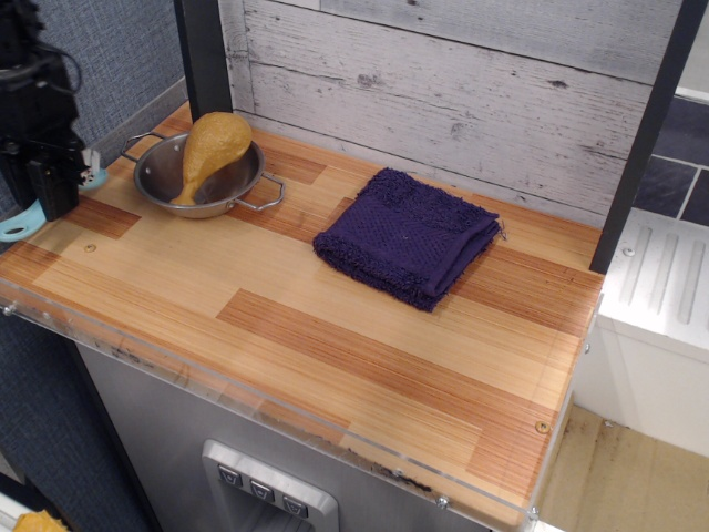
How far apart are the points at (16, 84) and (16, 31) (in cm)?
3.2
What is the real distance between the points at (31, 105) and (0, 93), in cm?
1.9
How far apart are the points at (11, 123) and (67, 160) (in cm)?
3.9
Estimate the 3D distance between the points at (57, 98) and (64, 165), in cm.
4.7
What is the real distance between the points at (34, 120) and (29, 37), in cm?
5.3
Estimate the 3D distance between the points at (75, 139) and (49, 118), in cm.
3.1
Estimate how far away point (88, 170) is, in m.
0.448
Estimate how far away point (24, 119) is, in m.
0.433
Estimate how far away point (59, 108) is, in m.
0.454
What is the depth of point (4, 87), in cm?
41.6
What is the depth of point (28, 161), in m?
0.460
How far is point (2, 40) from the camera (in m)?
0.403
